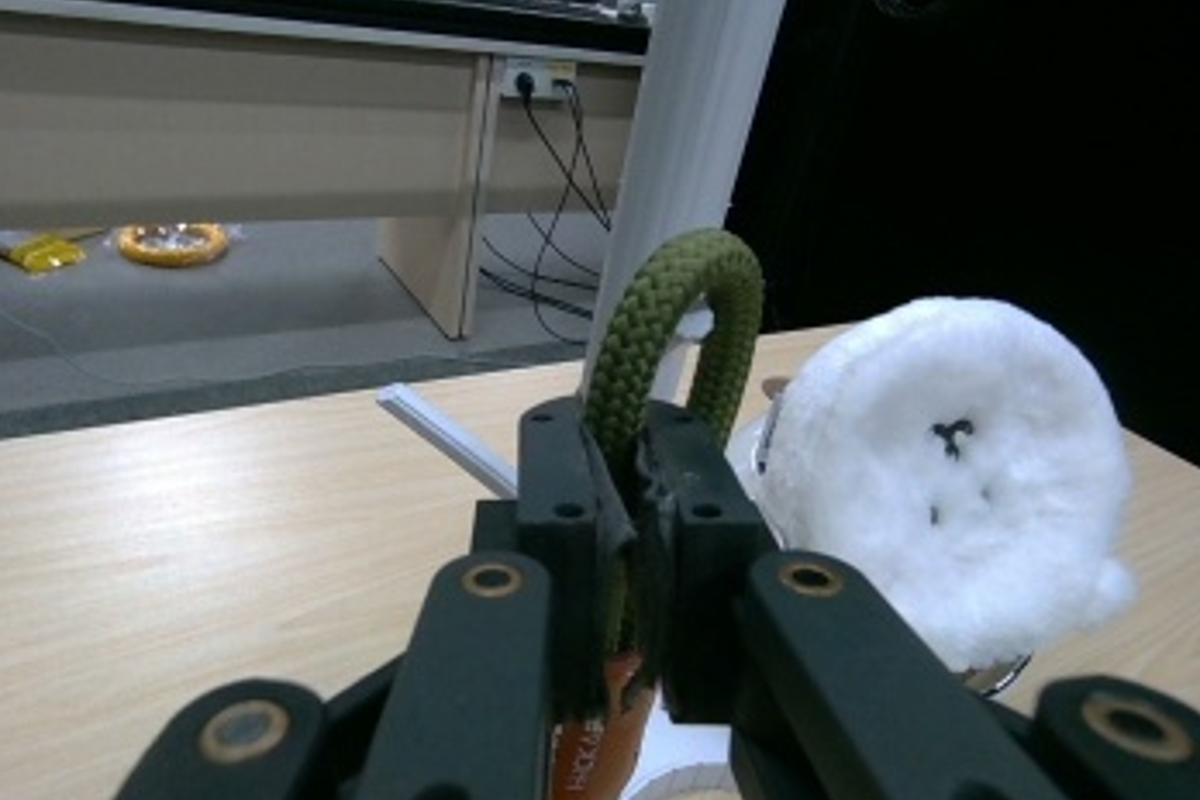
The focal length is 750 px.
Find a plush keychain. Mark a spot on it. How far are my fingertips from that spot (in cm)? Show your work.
Where the fingertips would meet: at (611, 456), depth ~ 11.4 cm
Plush keychain: at (932, 467), depth ~ 25.8 cm
Ahead = object depth - fingertip depth = 25.8 - 11.4 = 14.4 cm
Right of the fingertips ~ 12.3 cm
Down from the fingertips ~ 1.3 cm
Straight-line distance = sqrt(ahead**2 + right**2 + down**2) = sqrt(14.4**2 + 12.3**2 + 1.3**2) = 19.0 cm
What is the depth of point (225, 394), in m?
1.47
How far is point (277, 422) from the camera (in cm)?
41.6
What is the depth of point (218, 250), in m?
1.97
